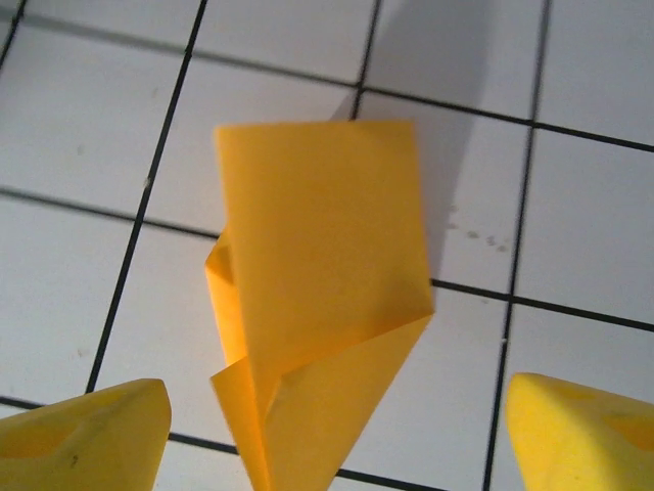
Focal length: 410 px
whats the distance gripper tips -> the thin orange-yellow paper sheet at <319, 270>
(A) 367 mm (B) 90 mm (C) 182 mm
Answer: B
